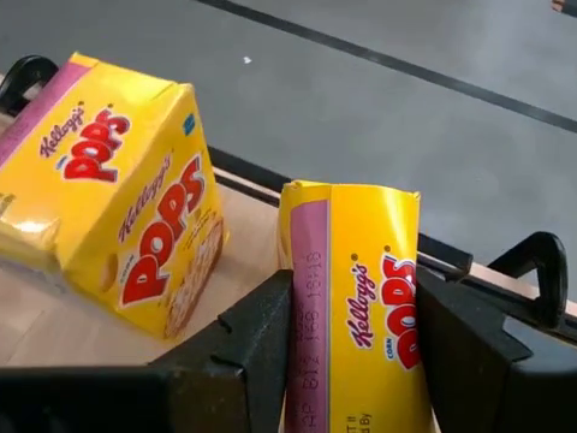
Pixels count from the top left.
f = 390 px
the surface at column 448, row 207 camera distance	136 centimetres
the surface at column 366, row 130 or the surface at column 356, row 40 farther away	the surface at column 356, row 40
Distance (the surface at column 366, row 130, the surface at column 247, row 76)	54 centimetres
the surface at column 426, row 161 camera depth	145 centimetres
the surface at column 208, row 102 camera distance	156 centimetres
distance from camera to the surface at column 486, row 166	144 centimetres
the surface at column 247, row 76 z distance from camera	163 centimetres
